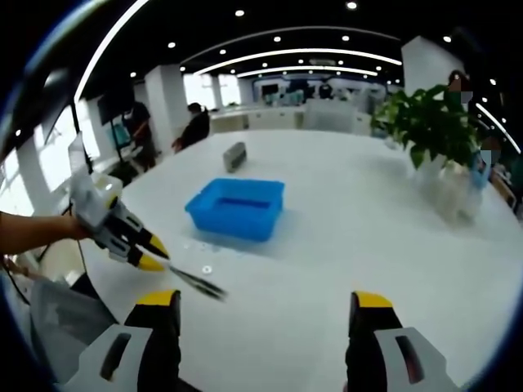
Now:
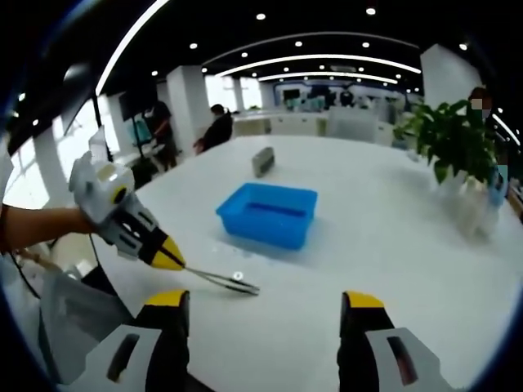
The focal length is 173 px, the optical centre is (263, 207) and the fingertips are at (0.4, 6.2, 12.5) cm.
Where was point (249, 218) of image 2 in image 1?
[218, 213]
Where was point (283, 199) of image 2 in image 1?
[251, 192]
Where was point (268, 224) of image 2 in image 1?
[233, 218]
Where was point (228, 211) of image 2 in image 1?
[197, 207]
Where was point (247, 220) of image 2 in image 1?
[216, 215]
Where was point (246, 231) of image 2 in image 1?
[215, 226]
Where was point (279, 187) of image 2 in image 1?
[246, 180]
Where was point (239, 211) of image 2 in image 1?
[208, 206]
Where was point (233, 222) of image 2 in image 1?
[202, 218]
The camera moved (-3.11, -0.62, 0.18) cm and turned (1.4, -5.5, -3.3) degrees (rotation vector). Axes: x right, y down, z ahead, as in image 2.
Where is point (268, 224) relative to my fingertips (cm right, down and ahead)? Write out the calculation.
In image 1: (233, 218)
Lens distortion: small
Without the rotation = (233, 218) rotated by (-1.4, 5.5, 3.3) degrees = (249, 221)
Parallax in x = 249 - 268 = -19 px
Pixels from centre = 249 - 263 = -14 px
Depth = (focal length × move right - pixels from centre × move ahead) / parallax = (173 × (-3.11) - (-14) × 0.18) / (-19) = (-538.03 - (-2.52)) / (-19) = -535.51 / (-19) = 28.2 cm
Right of the camera = (x - centre x) × depth / focal length = (268 - 263) × 28.2 / 173 = 0.8 cm
Down from the camera = (y - centre y) × depth / focal length = (224 - 207) × 28.2 / 173 = 2.8 cm
From the fingertips = (right, down, depth) - fingertips = (0.8, 2.8, 28.2) - (0.4, 6.2, 12.5) = (0.4, -3.4, 15.7) cm
Between the fingers? no
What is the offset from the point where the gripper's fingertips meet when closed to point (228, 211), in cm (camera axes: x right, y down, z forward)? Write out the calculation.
In image 1: (197, 207)
Lens distortion: too large to triangulate
Depth ≈ 34.9 cm
Right of the camera ≈ -7.3 cm
Down from the camera ≈ 0.7 cm
From the fingertips = (right, down, depth) - fingertips = (-7.3, 0.7, 34.9) - (0.4, 6.2, 12.5) = (-7.7, -5.5, 22.4) cm
Between the fingers? no
